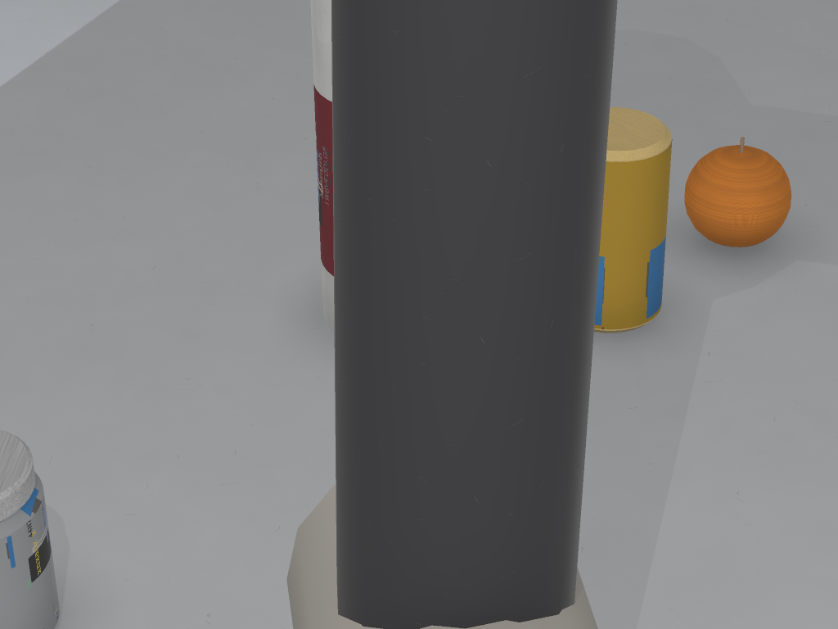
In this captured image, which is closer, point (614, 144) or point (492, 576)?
point (492, 576)

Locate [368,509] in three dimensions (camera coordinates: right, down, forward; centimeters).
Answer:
(-1.5, 6.0, 59.9)

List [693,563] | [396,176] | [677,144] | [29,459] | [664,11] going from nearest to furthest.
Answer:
[396,176] < [29,459] < [693,563] < [677,144] < [664,11]

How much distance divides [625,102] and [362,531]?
35.22 inches

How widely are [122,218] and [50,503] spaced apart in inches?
12.44

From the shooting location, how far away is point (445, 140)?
1.716 ft

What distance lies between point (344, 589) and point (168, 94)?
89.6 centimetres

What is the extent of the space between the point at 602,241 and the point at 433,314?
602mm

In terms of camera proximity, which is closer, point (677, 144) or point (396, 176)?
point (396, 176)

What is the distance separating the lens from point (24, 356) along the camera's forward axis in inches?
45.78

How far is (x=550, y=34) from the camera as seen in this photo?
1.676ft

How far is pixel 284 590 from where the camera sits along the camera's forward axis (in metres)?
0.976

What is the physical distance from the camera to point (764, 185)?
122.9 cm

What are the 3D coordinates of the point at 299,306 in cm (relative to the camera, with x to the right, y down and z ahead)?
(-7.3, -0.5, 120.9)

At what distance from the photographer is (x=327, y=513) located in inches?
26.95

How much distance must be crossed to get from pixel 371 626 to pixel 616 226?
0.551m

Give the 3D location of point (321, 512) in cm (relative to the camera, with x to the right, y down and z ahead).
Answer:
(-3.4, 7.0, 68.9)

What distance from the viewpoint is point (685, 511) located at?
1028 millimetres

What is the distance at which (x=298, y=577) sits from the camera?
27.06 inches

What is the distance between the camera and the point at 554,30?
51.1cm

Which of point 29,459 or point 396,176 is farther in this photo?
point 29,459

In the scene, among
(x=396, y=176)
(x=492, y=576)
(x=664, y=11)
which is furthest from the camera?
(x=664, y=11)

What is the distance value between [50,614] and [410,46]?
0.505 metres
